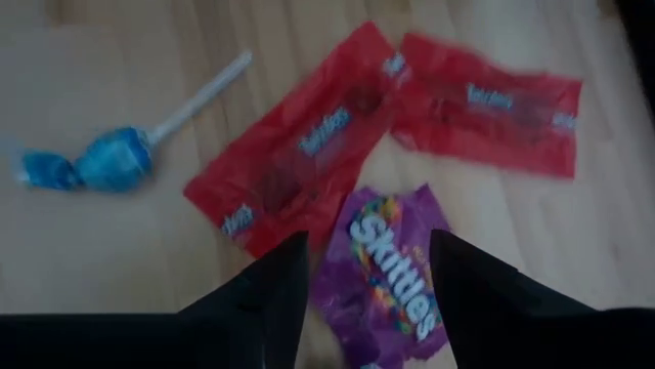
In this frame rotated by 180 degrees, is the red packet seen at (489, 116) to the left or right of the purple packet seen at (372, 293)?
left
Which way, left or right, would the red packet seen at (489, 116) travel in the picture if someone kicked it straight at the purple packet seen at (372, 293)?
left
